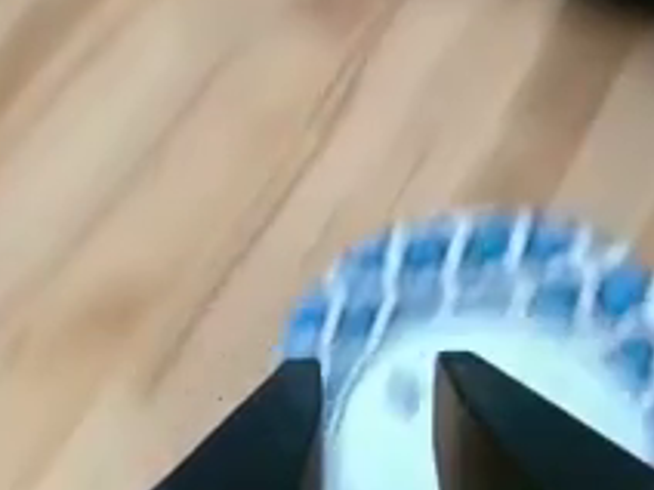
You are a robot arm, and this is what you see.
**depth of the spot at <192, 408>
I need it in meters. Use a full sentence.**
Seen from the camera, the spot at <192, 408> lies at a depth of 0.437 m.

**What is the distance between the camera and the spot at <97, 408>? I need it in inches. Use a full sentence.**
The estimated depth of the spot at <97, 408> from the camera is 17.1 in.

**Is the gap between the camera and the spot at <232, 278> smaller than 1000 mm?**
yes

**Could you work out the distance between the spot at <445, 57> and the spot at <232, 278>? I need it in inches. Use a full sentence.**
The vector from the spot at <445, 57> to the spot at <232, 278> has a length of 6.6 in.

